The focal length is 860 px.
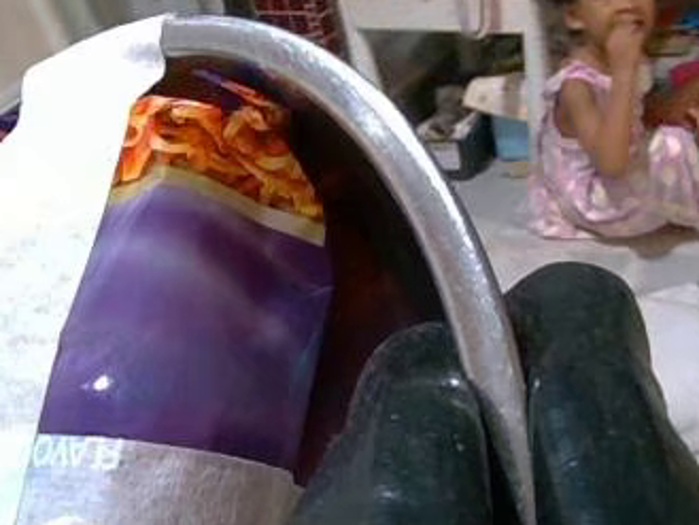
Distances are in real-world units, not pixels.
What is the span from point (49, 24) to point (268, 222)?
0.552 metres

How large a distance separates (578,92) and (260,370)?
127.8 centimetres

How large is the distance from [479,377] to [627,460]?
1.8 centimetres

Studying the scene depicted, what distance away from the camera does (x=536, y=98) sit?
156.4 centimetres

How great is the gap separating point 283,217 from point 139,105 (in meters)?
0.026

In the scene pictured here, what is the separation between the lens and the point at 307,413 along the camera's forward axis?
11.4 centimetres

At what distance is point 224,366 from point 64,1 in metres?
0.562

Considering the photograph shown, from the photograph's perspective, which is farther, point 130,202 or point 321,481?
point 130,202

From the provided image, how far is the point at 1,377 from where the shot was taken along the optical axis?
0.111 m

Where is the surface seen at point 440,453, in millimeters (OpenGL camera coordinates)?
(7, -14, -64)

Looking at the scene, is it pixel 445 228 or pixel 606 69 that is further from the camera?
pixel 606 69

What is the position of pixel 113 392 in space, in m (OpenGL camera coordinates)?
(-0.027, -0.015, -0.103)

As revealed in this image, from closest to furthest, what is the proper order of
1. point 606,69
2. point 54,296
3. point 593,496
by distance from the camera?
point 593,496, point 54,296, point 606,69

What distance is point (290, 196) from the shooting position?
0.388ft

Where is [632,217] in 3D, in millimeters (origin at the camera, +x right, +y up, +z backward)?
(461, 73, -1368)

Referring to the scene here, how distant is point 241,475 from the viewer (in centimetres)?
10.3

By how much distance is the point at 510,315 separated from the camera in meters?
0.088

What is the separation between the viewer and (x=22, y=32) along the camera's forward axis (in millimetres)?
635

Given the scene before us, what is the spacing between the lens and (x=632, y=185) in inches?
52.50

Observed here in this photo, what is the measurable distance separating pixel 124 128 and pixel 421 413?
0.070 m

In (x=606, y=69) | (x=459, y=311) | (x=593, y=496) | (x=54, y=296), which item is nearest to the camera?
(x=593, y=496)

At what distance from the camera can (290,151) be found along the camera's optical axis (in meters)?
0.121

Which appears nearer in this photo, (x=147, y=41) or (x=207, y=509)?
(x=207, y=509)
